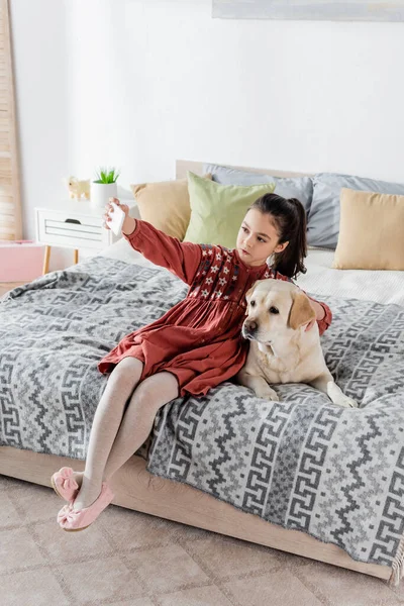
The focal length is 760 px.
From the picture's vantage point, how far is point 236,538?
207 centimetres

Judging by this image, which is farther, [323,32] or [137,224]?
[323,32]

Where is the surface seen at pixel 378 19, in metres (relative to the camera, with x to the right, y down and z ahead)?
(0.78, -1.25, 3.33)

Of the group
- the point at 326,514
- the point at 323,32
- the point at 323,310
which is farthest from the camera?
the point at 323,32

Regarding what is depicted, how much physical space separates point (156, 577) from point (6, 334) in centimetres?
91

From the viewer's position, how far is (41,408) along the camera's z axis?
83.7 inches

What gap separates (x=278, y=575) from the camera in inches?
76.3

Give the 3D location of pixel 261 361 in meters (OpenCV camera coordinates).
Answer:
(0.17, 0.17, 2.16)

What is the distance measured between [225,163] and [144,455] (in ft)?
6.97

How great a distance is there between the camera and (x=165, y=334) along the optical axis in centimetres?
212

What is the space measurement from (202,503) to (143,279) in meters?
1.15

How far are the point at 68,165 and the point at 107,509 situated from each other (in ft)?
8.01

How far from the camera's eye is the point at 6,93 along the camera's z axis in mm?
4062

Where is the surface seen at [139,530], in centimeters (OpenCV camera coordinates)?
(-17, 63, 209)

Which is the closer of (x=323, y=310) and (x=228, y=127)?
(x=323, y=310)

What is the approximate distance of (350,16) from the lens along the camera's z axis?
11.1 ft

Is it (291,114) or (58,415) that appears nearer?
(58,415)

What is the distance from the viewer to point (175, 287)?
2912 mm

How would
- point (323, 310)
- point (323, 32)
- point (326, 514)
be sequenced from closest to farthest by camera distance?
1. point (326, 514)
2. point (323, 310)
3. point (323, 32)

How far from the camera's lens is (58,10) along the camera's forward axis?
153 inches

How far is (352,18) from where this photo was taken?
3369 millimetres

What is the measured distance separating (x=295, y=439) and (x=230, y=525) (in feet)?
1.05

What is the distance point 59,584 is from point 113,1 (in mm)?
2918
